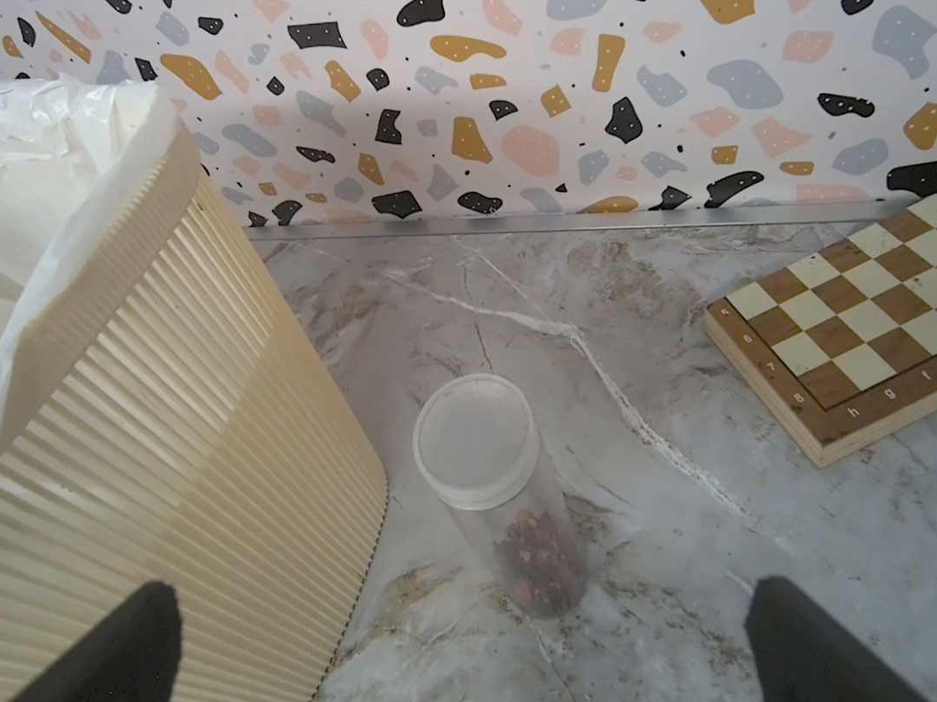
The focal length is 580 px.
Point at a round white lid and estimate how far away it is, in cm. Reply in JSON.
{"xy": [475, 424], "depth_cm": 25.6}
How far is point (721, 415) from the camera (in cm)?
41.2
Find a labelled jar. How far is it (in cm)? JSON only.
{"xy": [492, 479], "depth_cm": 23.8}
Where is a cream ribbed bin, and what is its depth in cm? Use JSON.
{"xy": [187, 457], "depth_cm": 24.7}
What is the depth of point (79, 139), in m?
0.31
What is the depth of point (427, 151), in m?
0.60
